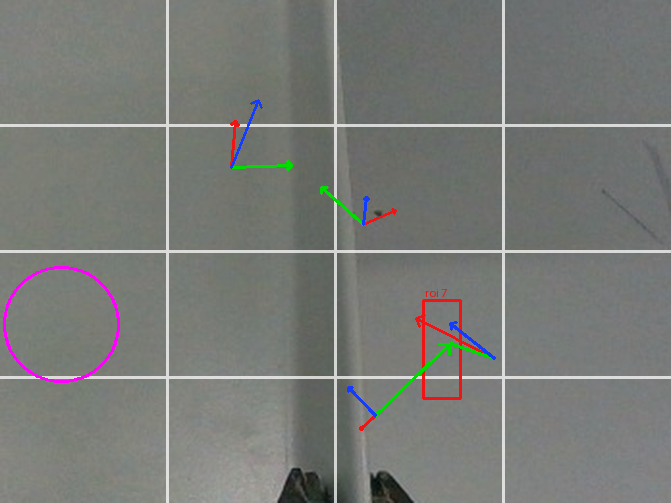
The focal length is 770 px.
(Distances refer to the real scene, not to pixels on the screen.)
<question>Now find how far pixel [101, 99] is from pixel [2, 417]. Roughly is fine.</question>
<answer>6 centimetres</answer>
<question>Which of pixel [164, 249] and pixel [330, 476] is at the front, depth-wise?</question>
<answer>Pixel [330, 476]</answer>
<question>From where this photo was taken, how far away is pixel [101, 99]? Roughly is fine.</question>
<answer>14 centimetres</answer>
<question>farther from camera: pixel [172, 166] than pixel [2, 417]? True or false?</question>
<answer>True</answer>
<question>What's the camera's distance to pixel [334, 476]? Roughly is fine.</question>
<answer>9 centimetres</answer>
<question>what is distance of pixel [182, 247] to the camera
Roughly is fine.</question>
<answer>13 centimetres</answer>
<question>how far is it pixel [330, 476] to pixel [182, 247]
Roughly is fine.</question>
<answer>5 centimetres</answer>
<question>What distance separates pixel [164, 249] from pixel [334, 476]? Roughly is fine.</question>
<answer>5 centimetres</answer>
